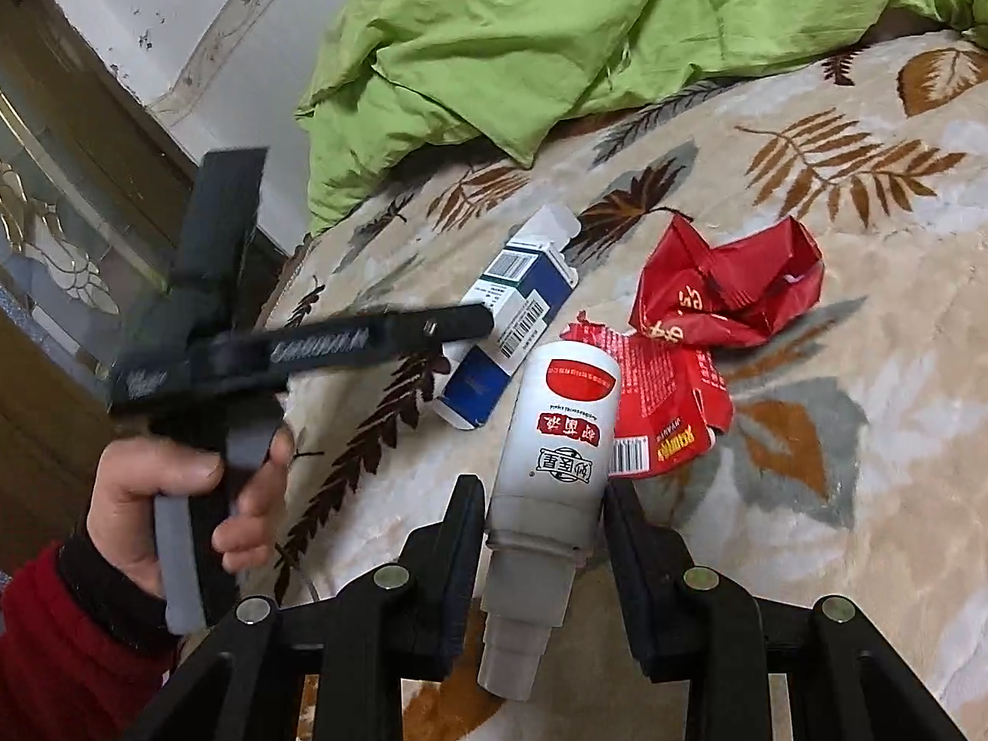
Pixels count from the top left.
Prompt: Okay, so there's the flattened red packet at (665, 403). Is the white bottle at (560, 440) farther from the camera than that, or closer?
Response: closer

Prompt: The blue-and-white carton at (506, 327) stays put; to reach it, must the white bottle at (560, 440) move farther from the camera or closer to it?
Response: farther

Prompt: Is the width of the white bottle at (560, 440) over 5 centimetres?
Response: no

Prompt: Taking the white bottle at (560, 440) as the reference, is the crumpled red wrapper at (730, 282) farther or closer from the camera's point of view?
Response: farther

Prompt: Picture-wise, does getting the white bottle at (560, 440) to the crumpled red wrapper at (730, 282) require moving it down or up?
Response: up

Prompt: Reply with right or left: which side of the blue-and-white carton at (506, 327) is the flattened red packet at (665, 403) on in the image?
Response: right

